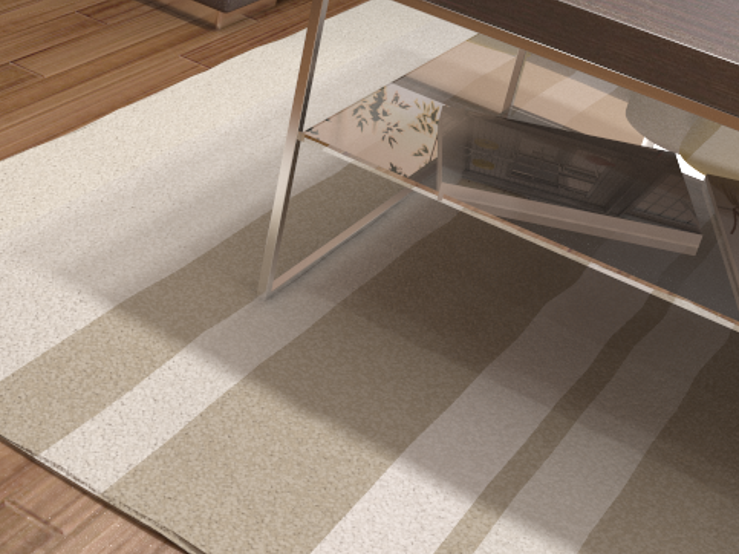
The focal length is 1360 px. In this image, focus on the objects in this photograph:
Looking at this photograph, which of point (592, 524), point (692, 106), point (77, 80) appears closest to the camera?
point (692, 106)

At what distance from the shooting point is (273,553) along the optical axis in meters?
1.48

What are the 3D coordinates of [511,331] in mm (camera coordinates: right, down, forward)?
(203, 77, 1967)

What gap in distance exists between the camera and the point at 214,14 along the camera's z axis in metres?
2.71

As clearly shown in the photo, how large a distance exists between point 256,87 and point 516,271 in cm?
67

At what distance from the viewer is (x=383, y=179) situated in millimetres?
2287

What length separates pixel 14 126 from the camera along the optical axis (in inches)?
86.8

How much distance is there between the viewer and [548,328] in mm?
1994

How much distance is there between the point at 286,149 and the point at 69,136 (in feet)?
1.87

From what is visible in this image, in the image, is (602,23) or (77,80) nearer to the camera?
(602,23)

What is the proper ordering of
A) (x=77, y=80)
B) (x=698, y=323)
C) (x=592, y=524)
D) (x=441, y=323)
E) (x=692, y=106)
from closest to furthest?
(x=692, y=106) < (x=592, y=524) < (x=441, y=323) < (x=698, y=323) < (x=77, y=80)

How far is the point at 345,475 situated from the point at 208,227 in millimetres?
564

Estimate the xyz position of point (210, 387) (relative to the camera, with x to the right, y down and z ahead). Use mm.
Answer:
(-201, 139, 1706)

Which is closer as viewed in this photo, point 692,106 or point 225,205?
point 692,106

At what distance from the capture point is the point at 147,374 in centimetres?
170

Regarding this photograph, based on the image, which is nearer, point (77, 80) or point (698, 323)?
point (698, 323)

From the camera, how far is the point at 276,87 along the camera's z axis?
98.9 inches

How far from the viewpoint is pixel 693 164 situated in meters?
1.94

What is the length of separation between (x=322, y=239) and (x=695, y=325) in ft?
1.90

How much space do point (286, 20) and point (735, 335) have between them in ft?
4.02

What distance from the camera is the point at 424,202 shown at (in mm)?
2239

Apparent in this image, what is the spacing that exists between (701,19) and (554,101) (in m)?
0.48

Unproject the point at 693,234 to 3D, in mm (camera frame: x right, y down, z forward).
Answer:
(404, -53, 1717)
